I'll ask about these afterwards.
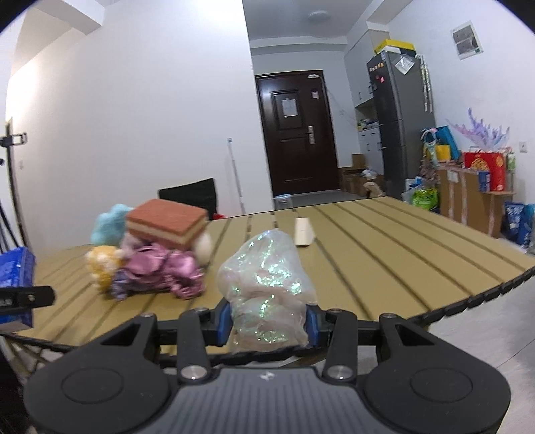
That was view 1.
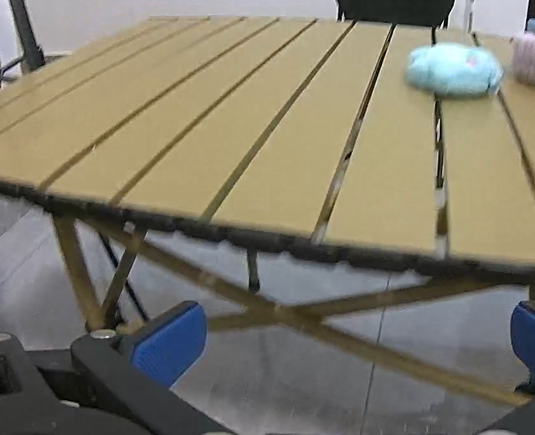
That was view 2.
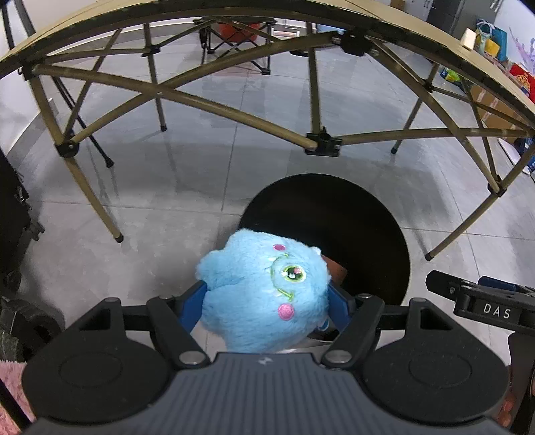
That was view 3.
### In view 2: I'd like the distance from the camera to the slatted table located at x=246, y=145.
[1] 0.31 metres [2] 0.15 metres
1

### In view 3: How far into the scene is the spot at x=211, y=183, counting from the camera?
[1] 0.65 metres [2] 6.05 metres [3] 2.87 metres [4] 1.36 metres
1

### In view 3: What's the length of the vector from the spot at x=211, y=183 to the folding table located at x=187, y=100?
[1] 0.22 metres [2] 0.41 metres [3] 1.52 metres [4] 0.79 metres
2

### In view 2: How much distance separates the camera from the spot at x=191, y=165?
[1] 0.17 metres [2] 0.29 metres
2

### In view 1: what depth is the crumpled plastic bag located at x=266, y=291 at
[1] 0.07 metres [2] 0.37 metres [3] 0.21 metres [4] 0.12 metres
4

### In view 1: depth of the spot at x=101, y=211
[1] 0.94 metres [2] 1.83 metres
2

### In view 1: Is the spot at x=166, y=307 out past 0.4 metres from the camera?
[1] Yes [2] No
2

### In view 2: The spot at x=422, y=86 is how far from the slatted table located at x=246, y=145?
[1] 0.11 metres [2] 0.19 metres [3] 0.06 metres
2

